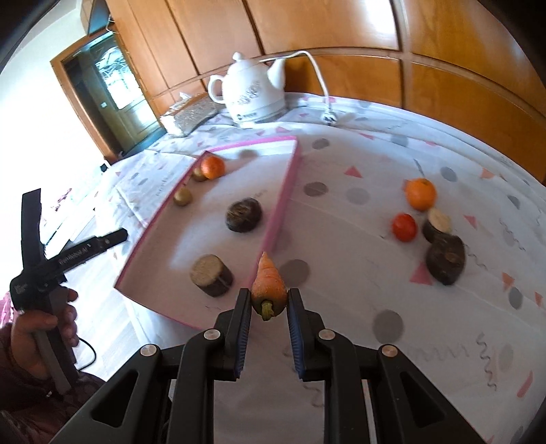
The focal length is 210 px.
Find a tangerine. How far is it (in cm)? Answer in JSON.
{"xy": [420, 194], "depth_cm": 18.8}
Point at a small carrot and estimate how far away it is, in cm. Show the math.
Location: (269, 285)
Endpoints: (250, 294), (282, 278)
Apparent span = √((282 - 250)² + (294 - 278)²) = 36 px
True span ≈ 1.9 cm
Depth = focal length × true span / apparent span = 210 × 1.9 / 36 = 11.1 cm
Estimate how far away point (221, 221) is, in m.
0.264
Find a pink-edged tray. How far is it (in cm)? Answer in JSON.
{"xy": [278, 208], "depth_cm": 22.1}
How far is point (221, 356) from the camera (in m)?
0.067
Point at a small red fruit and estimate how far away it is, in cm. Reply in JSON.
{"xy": [404, 227], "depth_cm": 17.7}
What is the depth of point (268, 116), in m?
0.437
